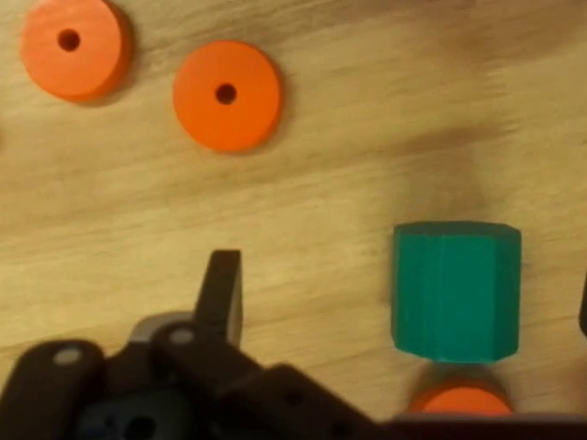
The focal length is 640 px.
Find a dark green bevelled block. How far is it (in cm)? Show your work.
Location: (458, 258)
Opposite edges: (392, 290), (520, 293)
Span in pixels = sqrt((520 - 392)**2 + (293 - 290)**2) = 128 px
True span ~ 3.7 cm
Distance from the camera = focal length * true span / span in pixels = 640 * 3.7 / 128 = 18.5 cm
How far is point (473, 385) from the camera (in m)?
0.22
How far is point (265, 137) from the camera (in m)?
0.22
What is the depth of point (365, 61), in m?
0.22
